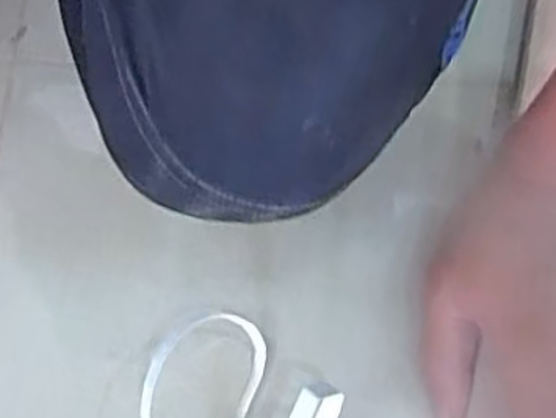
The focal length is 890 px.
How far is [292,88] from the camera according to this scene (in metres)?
0.326

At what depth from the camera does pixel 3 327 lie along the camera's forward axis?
1.360 feet

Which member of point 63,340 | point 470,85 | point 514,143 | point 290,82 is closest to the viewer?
point 290,82

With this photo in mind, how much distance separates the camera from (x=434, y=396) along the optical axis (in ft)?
1.315

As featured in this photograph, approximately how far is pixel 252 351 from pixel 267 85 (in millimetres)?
144

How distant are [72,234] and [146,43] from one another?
135mm

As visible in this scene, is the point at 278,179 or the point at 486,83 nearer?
the point at 278,179

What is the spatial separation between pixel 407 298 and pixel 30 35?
0.241 metres

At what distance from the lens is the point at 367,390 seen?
0.409 metres

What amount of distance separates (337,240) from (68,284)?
13.1cm

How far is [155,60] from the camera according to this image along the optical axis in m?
0.332

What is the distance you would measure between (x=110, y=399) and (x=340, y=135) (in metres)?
0.167

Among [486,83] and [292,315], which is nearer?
[292,315]

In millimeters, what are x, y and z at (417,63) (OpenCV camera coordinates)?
(56, -58, 361)

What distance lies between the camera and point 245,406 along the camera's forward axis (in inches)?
16.06

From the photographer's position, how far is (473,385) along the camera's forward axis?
389 mm

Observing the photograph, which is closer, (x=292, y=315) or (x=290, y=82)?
(x=290, y=82)

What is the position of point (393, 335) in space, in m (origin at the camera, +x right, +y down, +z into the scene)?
(0.053, 0.058, 0.417)

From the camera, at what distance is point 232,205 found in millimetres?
353

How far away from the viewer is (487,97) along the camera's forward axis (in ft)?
1.529

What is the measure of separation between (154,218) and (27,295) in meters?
0.071

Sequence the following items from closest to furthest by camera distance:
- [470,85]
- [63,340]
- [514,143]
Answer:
[514,143], [63,340], [470,85]

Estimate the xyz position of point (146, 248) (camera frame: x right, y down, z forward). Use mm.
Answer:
(-64, 19, 429)
